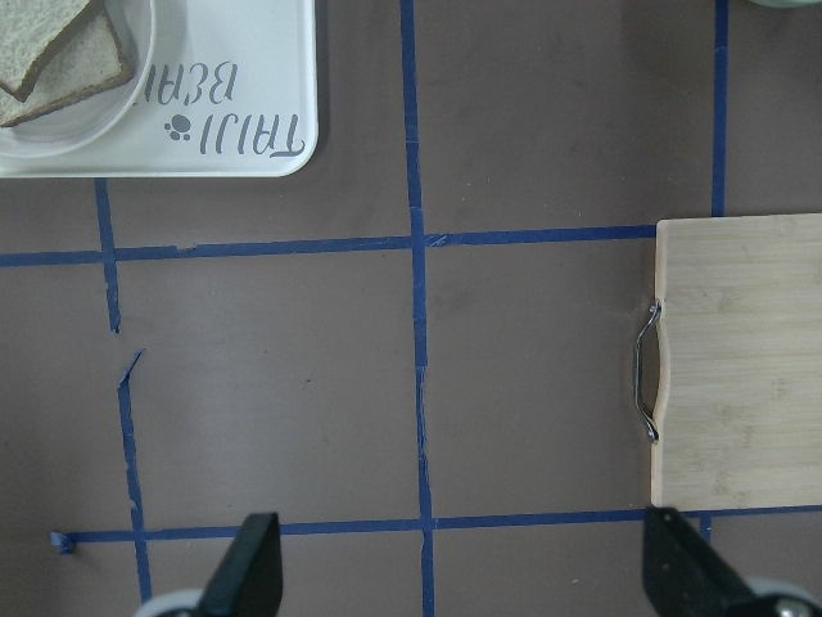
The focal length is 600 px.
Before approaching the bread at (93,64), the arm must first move 24.5 cm to the left and 20.3 cm up.
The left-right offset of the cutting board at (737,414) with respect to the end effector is 24.7 cm to the right.
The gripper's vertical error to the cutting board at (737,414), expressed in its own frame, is 6.2 cm down.
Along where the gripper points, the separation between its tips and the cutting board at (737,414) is 31.4 cm.
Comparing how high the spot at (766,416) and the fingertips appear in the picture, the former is higher.
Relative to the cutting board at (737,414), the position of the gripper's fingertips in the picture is lower.
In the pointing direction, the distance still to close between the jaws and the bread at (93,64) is 29.3 cm.
